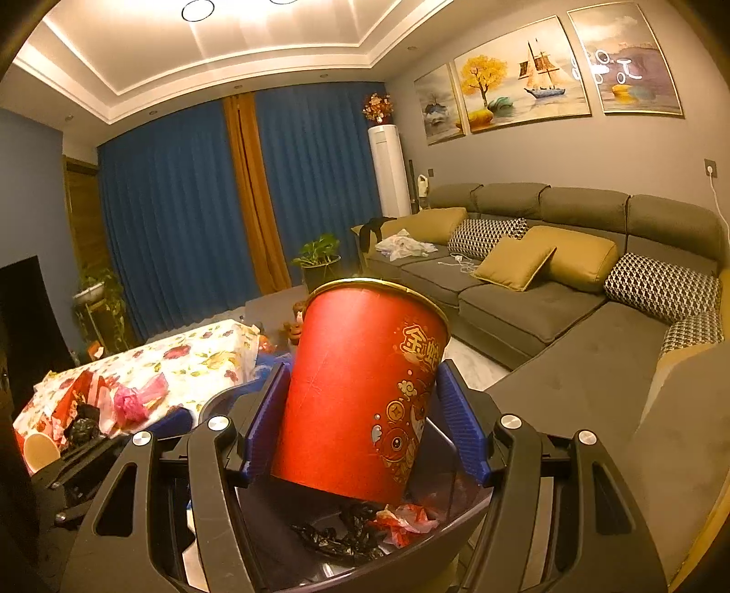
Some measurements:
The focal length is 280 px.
(1) Is pixel <306, 68> at less than 1 m from the camera? (yes/no)
Solution: No
(2) Tell me if pixel <273, 67> is beyond 1 m from the camera. (yes/no)
Solution: Yes
(3) need distance the grey sofa at <571, 292> to pixel <248, 131>
Answer in meters. Don't guess: give None if it isn't shown.
Solution: 3.19 m
(4) Locate any cup with one point. Don't guess: give None if it isn't shown.
Solution: <360, 387>
